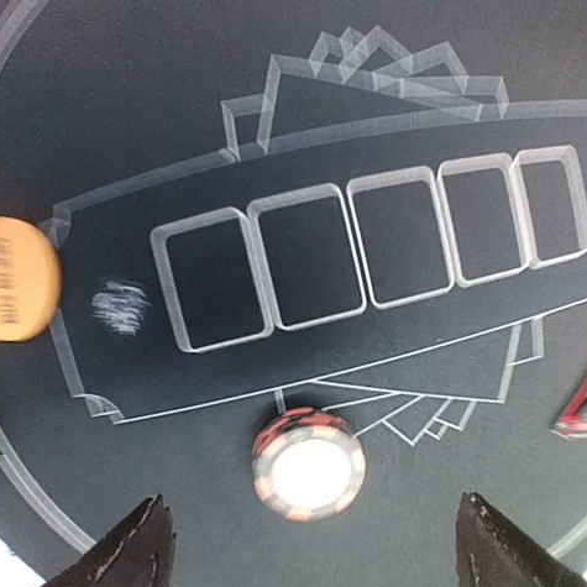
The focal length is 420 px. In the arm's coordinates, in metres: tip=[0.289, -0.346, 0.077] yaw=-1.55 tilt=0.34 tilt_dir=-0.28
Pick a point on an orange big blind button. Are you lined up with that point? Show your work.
Orange big blind button: pixel (9, 262)
Going straight down, the gripper lands at: (299, 440)
Error right in the picture ~ -0.114 m
Error up in the picture ~ 0.067 m
Picture right, in the arm's axes = (cos(yaw), sin(yaw)) = (cos(-1.55), sin(-1.55)) = (0.021, -1.000)
Picture up, in the arm's axes = (-sin(yaw), cos(yaw)) = (1.000, 0.021)
Move = error right * picture right + error up * picture up = -0.114 * (0.021, -1.000) + 0.067 * (1.000, 0.021) = (0.065, 0.115) m
Goal = tip + move = (0.289, -0.346) + (0.065, 0.115) = (0.354, -0.231) m
Distance to move = sqrt(0.065**2 + 0.115**2) = 0.132 m
Lined up (within 0.02 m)? 0.132 >= 0.02, so no
